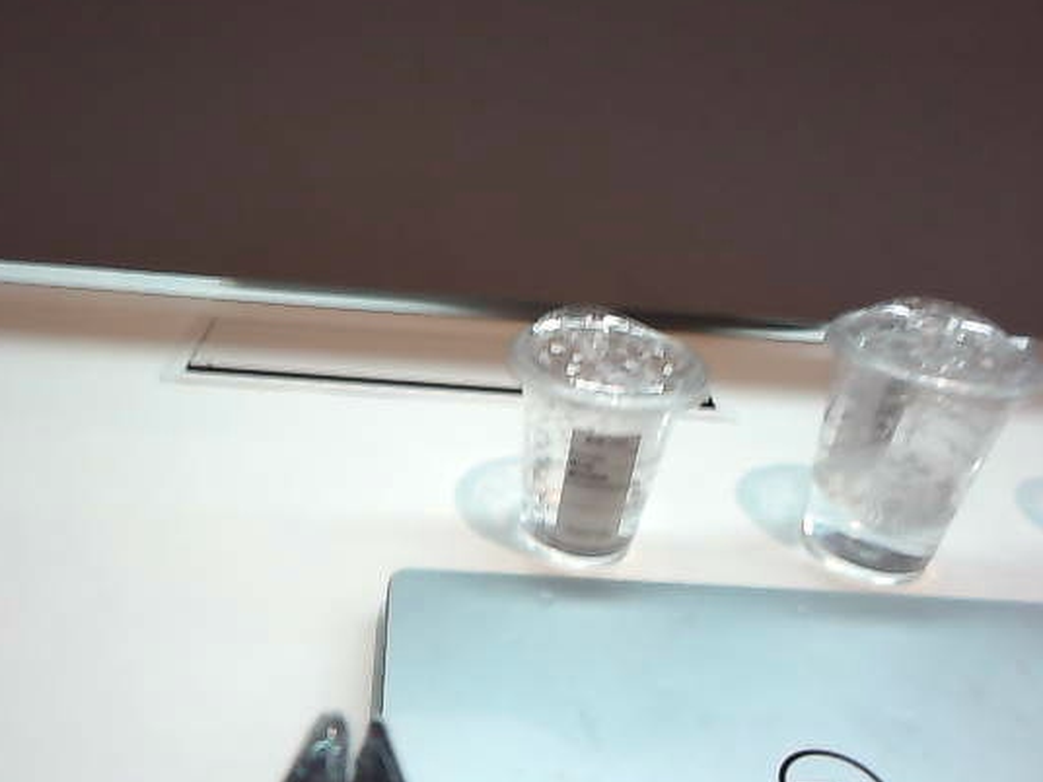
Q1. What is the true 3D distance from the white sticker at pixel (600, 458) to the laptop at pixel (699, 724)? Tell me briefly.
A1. roughly 0.123 m

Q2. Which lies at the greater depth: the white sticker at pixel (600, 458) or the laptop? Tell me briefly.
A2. The white sticker.

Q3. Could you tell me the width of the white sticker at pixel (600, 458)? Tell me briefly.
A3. Around 0.031 m across.

